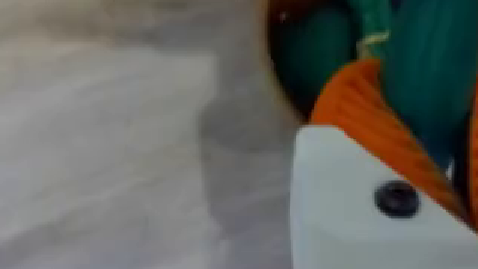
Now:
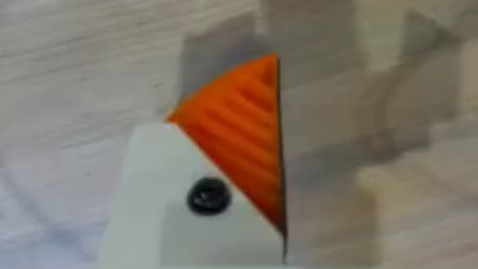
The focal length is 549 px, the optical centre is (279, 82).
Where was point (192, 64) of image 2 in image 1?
out of view
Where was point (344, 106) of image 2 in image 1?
out of view
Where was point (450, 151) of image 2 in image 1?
out of view
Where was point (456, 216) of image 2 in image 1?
out of view
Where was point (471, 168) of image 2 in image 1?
out of view
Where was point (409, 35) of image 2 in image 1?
out of view
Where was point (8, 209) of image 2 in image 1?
out of view
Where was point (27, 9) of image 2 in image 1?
out of view
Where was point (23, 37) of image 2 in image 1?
out of view
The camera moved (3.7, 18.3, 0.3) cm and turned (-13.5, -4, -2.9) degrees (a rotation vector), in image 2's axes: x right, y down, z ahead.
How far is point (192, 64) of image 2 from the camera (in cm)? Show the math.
Same point in image 1: out of view, so can't triangulate
Depth ≈ 35.9 cm
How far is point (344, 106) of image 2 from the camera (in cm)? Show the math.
Same point in image 1: out of view, so can't triangulate
Depth ≈ 37.2 cm
